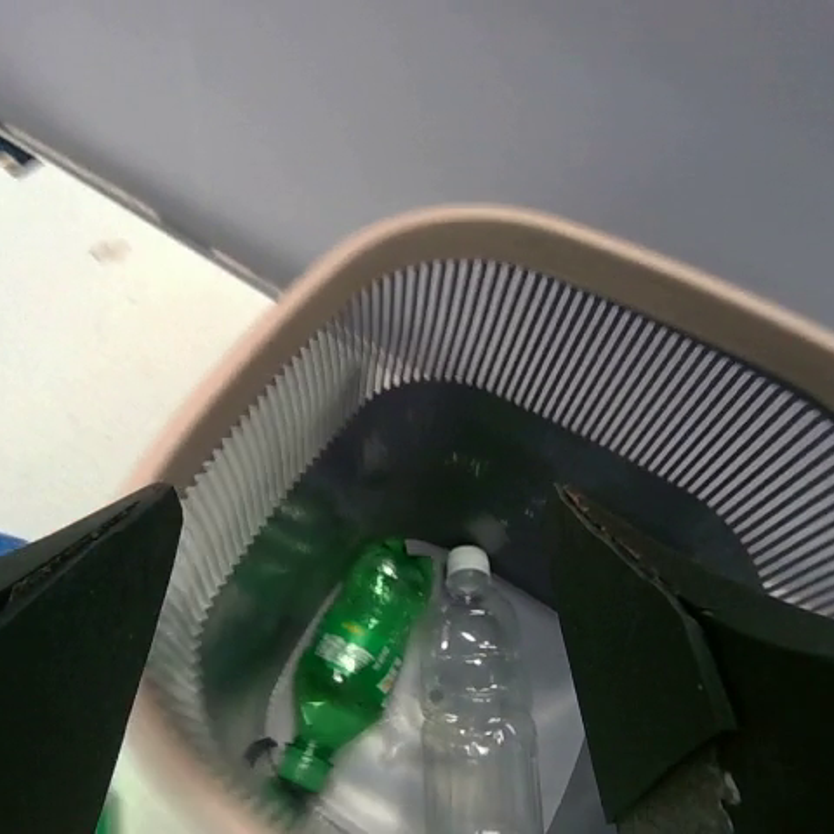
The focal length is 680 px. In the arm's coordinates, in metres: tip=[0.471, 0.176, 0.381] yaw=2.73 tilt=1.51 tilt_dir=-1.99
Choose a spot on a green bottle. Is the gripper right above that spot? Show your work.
Green bottle: pixel (348, 668)
Spot straight below the gripper: (333, 767)
Error right in the picture ≈ 0.006 m
Error up in the picture ≈ 0.047 m
Picture right, in the arm's axes = (cos(yaw), sin(yaw)) = (cos(2.73), sin(2.73)) = (-0.916, 0.400)
Picture up, in the arm's axes = (-sin(yaw), cos(yaw)) = (-0.400, -0.916)
Move = error right * picture right + error up * picture up = 0.006 * (-0.916, 0.400) + 0.047 * (-0.400, -0.916) = (-0.024, -0.041) m
New position = tip + move = (0.471, 0.176) + (-0.024, -0.041) = (0.447, 0.135) m
Length of the move = sqrt((-0.024)^2 + (-0.041)^2) = 0.048 m
Lined up (within 0.02 m)? 0.048 >= 0.02, so no
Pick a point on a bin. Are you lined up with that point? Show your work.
Bin: pixel (471, 357)
Spot straight below the gripper: (333, 767)
Error right in the picture ≈ 0.056 m
Error up in the picture ≈ 0.153 m
Picture right, in the arm's axes = (cos(yaw), sin(yaw)) = (cos(2.73), sin(2.73)) = (-0.916, 0.400)
Picture up, in the arm's axes = (-sin(yaw), cos(yaw)) = (-0.400, -0.916)
Move = error right * picture right + error up * picture up = 0.056 * (-0.916, 0.400) + 0.153 * (-0.400, -0.916) = (-0.112, -0.118) m
New position = tip + move = (0.471, 0.176) + (-0.112, -0.118) = (0.359, 0.058) m
Length of the move = sqrt((-0.112)^2 + (-0.118)^2) = 0.163 m
Lined up (within 0.02 m)? 0.163 >= 0.02, so no
